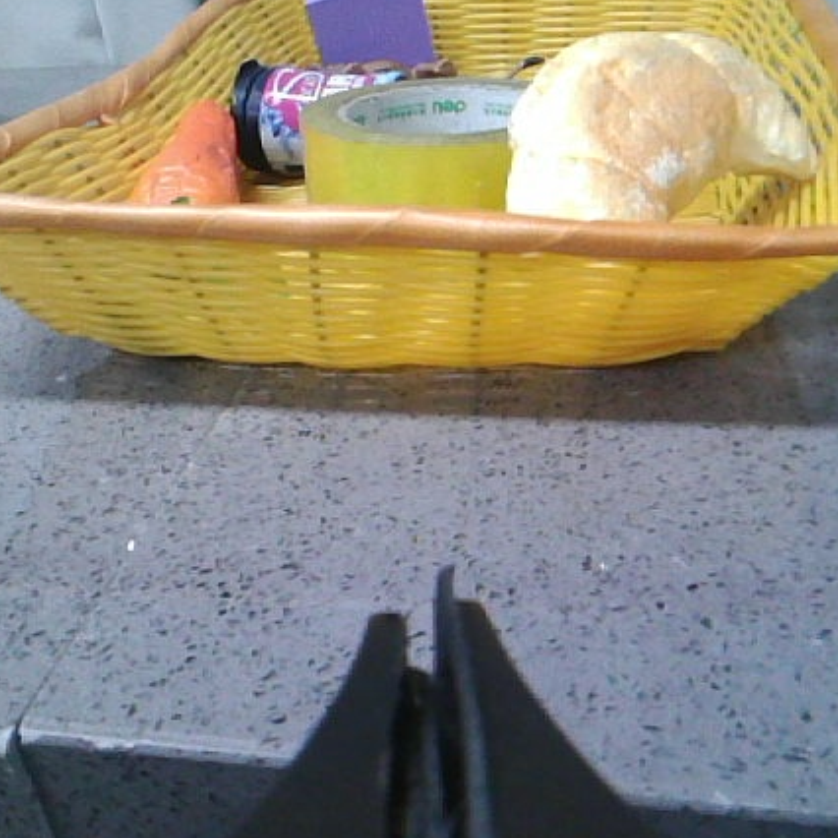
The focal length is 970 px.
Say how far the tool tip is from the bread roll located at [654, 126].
Roughly 21.0 centimeters.
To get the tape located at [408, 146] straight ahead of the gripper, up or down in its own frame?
Up.
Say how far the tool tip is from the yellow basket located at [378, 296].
Roughly 17.7 centimeters.
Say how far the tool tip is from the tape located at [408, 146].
Roughly 23.9 centimeters.
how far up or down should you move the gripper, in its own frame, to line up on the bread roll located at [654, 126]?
Up by 5.1 centimeters.
